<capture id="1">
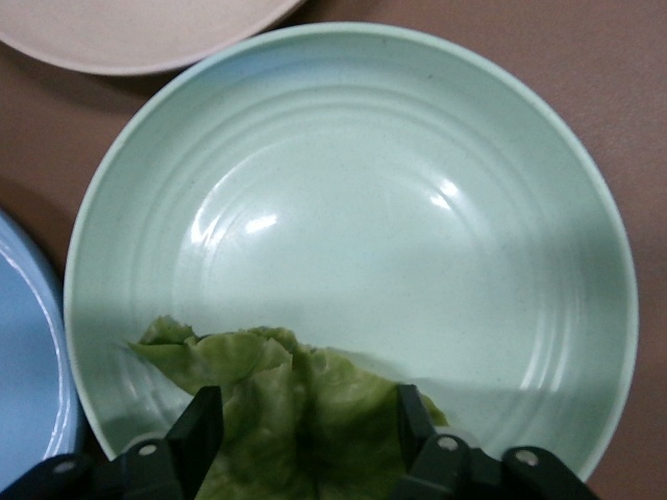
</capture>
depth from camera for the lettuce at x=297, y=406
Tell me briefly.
Depth: 14.6 cm.

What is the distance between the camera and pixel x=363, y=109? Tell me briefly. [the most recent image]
Somewhere near 14.9 cm.

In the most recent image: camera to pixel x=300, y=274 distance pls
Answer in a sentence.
That's 16.0 cm.

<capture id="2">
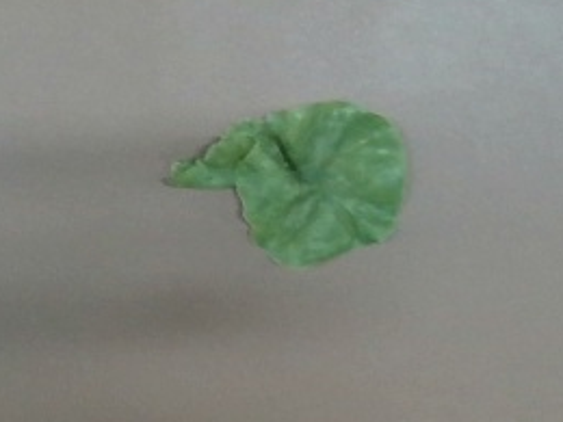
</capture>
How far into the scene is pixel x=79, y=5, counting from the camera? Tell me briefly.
54.4 cm from the camera.

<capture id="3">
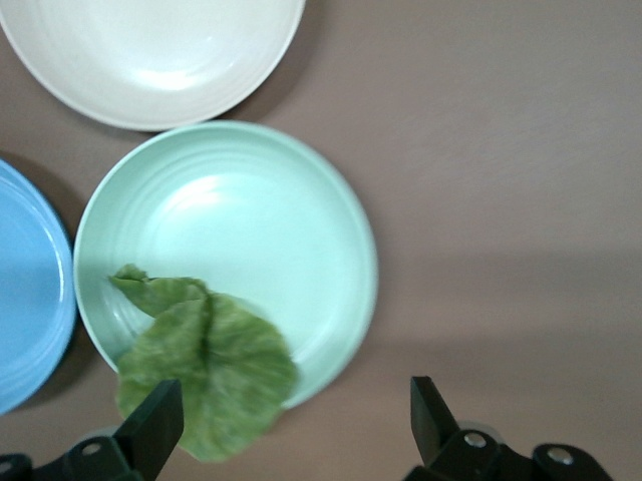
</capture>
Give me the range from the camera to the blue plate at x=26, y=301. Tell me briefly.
27.9 cm or so.

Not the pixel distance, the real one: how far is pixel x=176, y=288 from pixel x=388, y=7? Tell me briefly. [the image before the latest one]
Around 23.0 cm.

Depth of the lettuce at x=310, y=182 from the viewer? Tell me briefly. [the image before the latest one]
About 55.0 cm.

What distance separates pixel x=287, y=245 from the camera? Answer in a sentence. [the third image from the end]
It's roughly 16.0 cm from the lens.

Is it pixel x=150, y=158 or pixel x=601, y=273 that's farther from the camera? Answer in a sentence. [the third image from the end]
My answer is pixel x=150, y=158.

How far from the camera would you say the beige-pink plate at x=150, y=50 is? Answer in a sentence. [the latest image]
Its depth is about 26.7 cm.

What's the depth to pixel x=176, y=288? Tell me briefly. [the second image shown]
Somewhere near 56.7 cm.

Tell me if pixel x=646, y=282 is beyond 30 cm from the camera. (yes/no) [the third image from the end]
no

